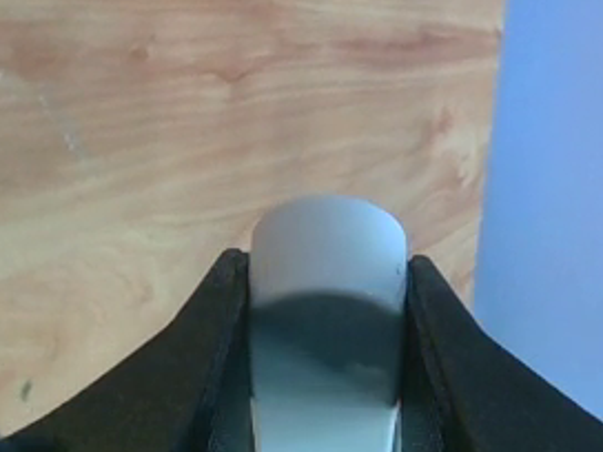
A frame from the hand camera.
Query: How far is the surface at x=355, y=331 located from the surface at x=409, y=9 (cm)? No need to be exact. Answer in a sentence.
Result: The surface at x=409, y=9 lies at a distance from the surface at x=355, y=331 of about 43 cm.
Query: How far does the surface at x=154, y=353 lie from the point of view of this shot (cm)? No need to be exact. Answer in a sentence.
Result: The image puts the surface at x=154, y=353 at a depth of 10 cm.
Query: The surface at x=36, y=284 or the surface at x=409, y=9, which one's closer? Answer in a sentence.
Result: Between the surface at x=409, y=9 and the surface at x=36, y=284, the one more in the foreground is the surface at x=36, y=284.
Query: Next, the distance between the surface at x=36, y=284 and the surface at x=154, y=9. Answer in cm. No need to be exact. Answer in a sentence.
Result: From the surface at x=36, y=284 to the surface at x=154, y=9 it is 10 cm.
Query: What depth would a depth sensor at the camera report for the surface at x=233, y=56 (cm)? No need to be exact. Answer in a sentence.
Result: From the lens, the surface at x=233, y=56 is about 38 cm away.
